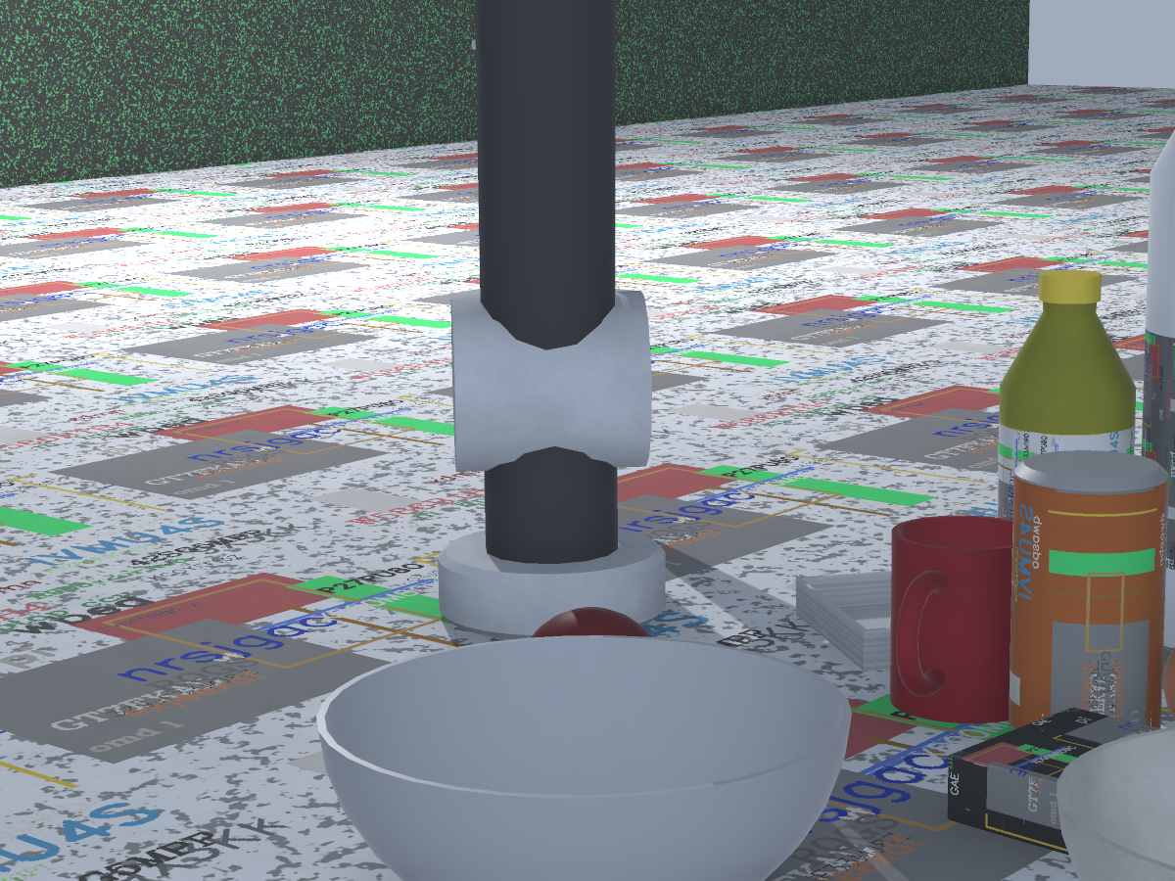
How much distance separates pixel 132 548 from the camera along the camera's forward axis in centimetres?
146.1

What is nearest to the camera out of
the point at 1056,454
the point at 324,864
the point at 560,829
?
the point at 560,829

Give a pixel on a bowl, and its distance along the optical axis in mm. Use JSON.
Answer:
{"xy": [585, 746], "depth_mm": 985}

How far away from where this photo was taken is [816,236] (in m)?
2.973

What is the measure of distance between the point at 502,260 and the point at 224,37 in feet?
9.572

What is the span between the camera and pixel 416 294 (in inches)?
99.30

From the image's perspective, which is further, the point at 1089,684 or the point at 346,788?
the point at 1089,684

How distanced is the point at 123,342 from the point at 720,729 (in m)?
1.367

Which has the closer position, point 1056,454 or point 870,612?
point 1056,454

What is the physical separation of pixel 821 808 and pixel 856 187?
2.754 metres

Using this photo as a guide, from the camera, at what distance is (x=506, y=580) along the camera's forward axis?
124.9 centimetres

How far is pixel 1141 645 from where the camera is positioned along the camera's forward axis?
1.060 m

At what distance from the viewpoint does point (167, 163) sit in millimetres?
3980

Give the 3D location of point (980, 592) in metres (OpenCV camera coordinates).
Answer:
(0.175, 0.068, 1.100)

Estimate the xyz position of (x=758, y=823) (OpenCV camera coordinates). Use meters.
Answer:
(0.057, 0.129, 0.832)

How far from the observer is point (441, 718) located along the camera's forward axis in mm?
970

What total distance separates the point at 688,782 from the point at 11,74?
9.785 feet

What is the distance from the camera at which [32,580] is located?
1.389 meters
